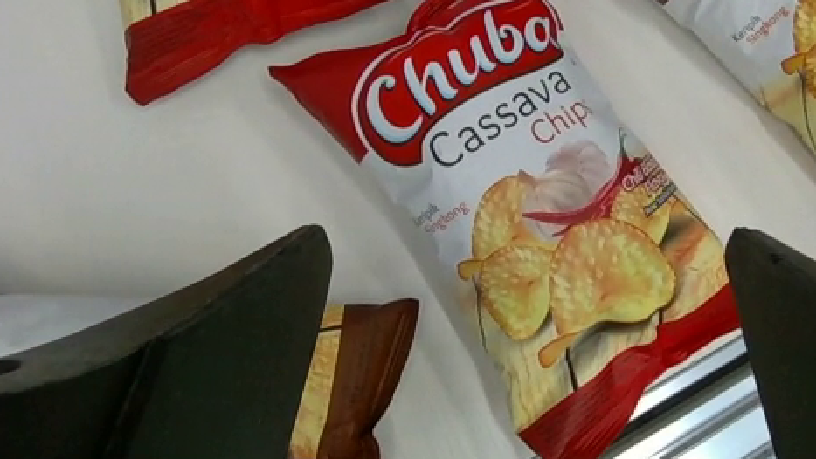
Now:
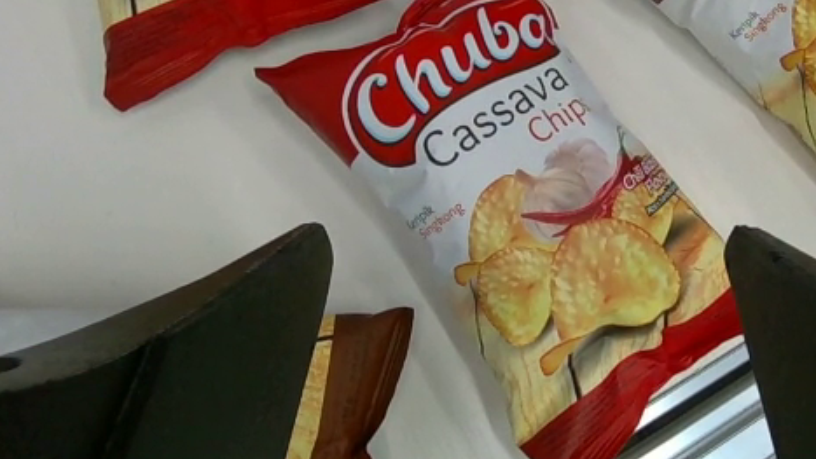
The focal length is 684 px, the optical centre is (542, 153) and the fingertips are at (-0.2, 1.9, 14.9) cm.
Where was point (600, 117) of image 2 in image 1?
[601, 119]
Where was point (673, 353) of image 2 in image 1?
[667, 348]
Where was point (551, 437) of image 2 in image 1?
[548, 425]
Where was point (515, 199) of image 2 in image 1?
[517, 199]
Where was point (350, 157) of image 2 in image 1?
[359, 155]
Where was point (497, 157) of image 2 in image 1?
[500, 159]
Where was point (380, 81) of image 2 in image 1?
[388, 82]
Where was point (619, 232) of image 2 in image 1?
[617, 233]
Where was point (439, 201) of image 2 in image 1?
[444, 200]
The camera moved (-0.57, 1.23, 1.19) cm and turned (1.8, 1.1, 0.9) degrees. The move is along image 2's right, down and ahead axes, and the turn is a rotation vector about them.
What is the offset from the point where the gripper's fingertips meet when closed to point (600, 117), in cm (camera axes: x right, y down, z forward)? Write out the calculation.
Match in image 1: (601, 119)
Lens distortion: small
With the camera's turn undone = (601, 119) rotated by (-1.8, -1.1, -0.9) degrees = (587, 140)
Parallax in y = 140 - 117 = 23 px
Pixels from centre = 140 - 153 = -13 px
Depth = (focal length * move down - pixels from centre * move ahead) / parallax = (684 * 1.23 - (-13) * 1.19) / 23 = (841.32 - (-15.47)) / 23 = 856.79 / 23 = 37.3 cm
Right of the camera = (x - centre x) * depth / focal length = (600 - 542) * 37.3 / 684 = 3.2 cm
Down from the camera = (y - centre y) * depth / focal length = (117 - 153) * 37.3 / 684 = -2.0 cm
From the fingertips = (right, down, depth) - fingertips = (3.2, -2.0, 37.3) - (-0.2, 1.9, 14.9) = (3.4, -3.9, 22.4) cm
Between the fingers? no
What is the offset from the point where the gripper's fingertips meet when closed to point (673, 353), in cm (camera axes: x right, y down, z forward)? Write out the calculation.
Match in image 1: (667, 348)
Lens distortion: small
With the camera's turn undone = (667, 348) rotated by (-1.8, -1.1, -0.9) degrees = (658, 369)
Parallax in y = 369 - 353 = 16 px
Pixels from centre = 369 - 153 = 216 px
Depth = (focal length * move down - pixels from centre * move ahead) / parallax = (684 * 1.23 - 216 * 1.19) / 16 = (841.32 - 257.04) / 16 = 584.28 / 16 = 36.5 cm
Right of the camera = (x - centre x) * depth / focal length = (673 - 542) * 36.5 / 684 = 7.0 cm
Down from the camera = (y - centre y) * depth / focal length = (353 - 153) * 36.5 / 684 = 10.7 cm
From the fingertips = (right, down, depth) - fingertips = (7.0, 10.7, 36.5) - (-0.2, 1.9, 14.9) = (7.2, 8.8, 21.6) cm
Between the fingers? no
